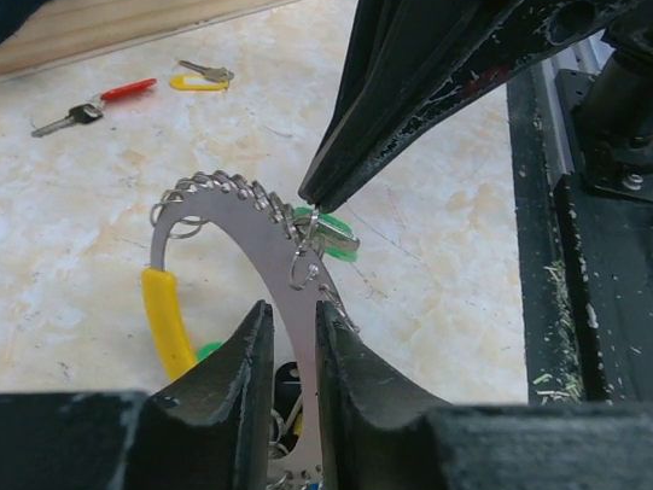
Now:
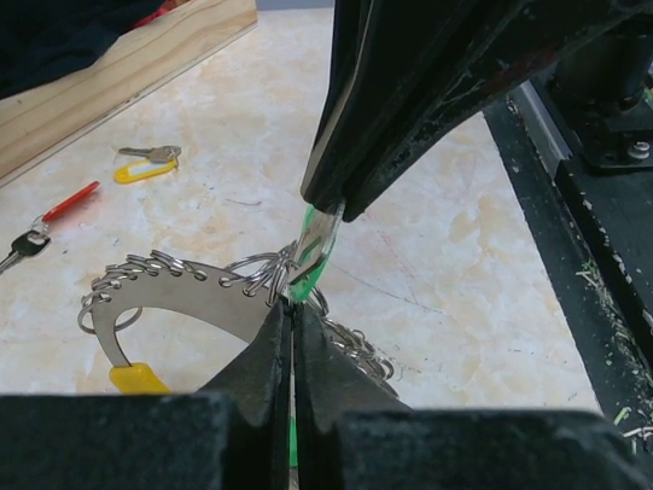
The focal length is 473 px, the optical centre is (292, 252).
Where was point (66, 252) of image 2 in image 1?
[115, 129]
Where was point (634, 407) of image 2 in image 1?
[554, 376]
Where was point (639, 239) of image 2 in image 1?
[606, 251]
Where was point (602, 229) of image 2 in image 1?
[578, 236]
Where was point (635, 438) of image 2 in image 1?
[546, 397]
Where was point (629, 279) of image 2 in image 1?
[586, 278]
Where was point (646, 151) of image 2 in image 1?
[638, 184]
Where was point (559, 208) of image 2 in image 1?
[549, 214]
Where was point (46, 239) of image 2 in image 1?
[99, 114]
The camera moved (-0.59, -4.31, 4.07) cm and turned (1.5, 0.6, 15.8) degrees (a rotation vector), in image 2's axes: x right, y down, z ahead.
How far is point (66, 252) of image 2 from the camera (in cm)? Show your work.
Same point in image 1: (115, 129)
Lens distortion: small
Corrected for the turn = (115, 129) rotated by (-1.5, -0.6, -15.8) degrees = (85, 195)
Disparity in y = 195 - 252 = -57 px
Pixels from centre = 195 - 252 = -57 px
Depth = (focal length × move down - pixels from centre × move ahead) / disparity = (473 × (-4.31) - (-57) × 4.07) / (-57) = (-2038.63 - (-231.99)) / (-57) = -1806.64 / (-57) = 31.7 cm
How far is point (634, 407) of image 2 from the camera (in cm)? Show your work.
Same point in image 1: (554, 376)
Lens distortion: small
Corrected for the turn = (554, 376) rotated by (-1.5, -0.6, -15.8) degrees = (574, 313)
Disparity in y = 313 - 407 = -94 px
Pixels from centre = 313 - 252 = 61 px
Depth = (focal length × move down - pixels from centre × move ahead) / disparity = (473 × (-4.31) - 61 × 4.07) / (-94) = (-2038.63 - 248.27) / (-94) = -2286.9 / (-94) = 24.3 cm
